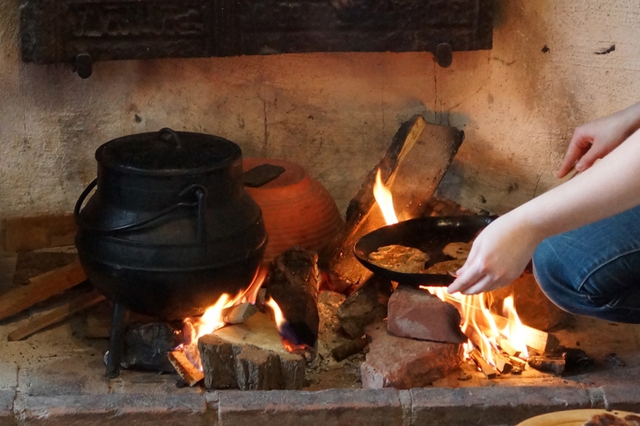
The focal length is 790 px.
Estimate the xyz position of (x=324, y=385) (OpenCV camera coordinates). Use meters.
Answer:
(0.01, 0.52, 2.39)

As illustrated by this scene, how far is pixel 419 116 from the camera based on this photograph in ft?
10.3

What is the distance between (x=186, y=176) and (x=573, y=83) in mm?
1538

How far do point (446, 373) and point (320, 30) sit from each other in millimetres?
1286

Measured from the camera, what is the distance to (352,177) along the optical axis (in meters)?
3.31

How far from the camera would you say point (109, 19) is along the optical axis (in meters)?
2.71

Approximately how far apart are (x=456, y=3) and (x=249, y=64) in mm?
815

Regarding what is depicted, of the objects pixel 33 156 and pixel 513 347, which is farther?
pixel 33 156

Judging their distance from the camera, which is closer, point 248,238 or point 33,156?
point 248,238

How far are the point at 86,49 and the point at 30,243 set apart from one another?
833 millimetres

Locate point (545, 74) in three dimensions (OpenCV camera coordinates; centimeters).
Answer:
(85, -53, 300)

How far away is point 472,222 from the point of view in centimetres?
291

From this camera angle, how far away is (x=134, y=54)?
9.03 feet

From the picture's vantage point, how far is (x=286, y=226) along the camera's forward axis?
2.87 metres

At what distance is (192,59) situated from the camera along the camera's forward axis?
9.86ft

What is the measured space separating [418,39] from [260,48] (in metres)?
0.58

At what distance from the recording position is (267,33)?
2.83 metres

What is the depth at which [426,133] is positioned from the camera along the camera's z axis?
10.1 ft

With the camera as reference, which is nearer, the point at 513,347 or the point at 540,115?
the point at 513,347

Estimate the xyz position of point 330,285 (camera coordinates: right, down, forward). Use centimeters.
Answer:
(4, 27, 293)

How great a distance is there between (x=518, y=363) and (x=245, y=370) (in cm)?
85
